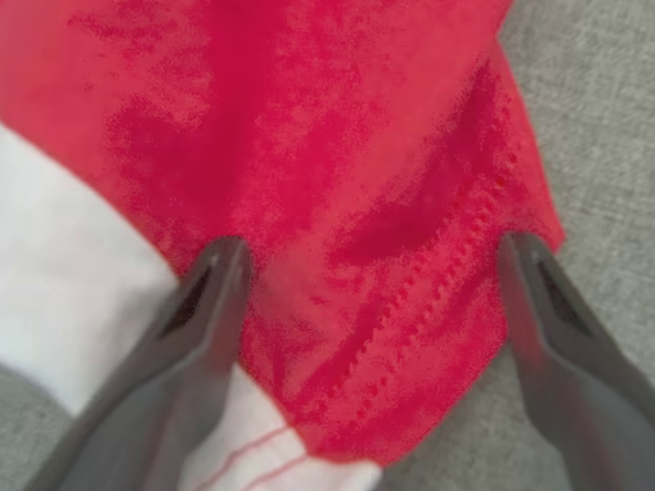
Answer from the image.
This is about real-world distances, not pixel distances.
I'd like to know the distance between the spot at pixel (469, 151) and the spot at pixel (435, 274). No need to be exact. 20 mm.
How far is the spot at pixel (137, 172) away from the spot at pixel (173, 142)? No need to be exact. 7 mm.
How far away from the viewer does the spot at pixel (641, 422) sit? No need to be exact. 70 mm.
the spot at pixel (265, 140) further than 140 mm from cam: Nope.
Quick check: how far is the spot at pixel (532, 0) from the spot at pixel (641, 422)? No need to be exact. 71 mm.
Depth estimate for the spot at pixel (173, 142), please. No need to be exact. 99 mm.
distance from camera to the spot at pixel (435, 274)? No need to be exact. 98 mm.
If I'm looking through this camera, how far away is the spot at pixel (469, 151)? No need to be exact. 99 mm.
